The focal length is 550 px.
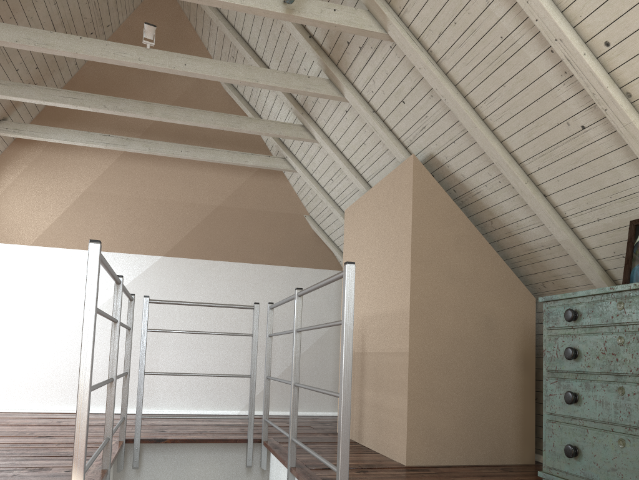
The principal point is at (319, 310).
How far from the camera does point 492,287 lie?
2825 millimetres

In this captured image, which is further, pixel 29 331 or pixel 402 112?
pixel 29 331

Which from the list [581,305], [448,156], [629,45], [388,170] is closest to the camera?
[629,45]

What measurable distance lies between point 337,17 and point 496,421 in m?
2.01

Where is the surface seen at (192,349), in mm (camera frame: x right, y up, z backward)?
(-1060, -313, -4580)

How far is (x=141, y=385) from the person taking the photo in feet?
10.4

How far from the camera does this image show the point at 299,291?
2.58m

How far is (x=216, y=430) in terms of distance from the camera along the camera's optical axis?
3.63 metres

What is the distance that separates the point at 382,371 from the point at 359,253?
87 centimetres

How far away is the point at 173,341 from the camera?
4.54 m

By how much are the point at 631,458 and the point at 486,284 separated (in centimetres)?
131

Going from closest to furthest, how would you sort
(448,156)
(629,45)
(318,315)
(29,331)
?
(629,45), (448,156), (29,331), (318,315)

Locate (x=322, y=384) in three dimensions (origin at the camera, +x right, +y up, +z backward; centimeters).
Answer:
(2, -65, -484)

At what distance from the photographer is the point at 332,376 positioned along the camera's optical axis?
192 inches

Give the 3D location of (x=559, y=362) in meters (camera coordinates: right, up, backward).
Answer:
(0.87, -0.18, -1.98)

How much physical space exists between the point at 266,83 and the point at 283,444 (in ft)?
6.42

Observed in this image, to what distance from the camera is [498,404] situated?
2.78m

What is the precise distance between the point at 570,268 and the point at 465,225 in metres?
0.54

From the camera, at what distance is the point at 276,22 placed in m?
2.95

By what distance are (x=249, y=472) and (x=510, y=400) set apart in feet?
5.77

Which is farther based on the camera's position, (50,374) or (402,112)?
(50,374)

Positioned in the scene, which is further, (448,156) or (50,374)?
(50,374)

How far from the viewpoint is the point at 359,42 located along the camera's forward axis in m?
2.57
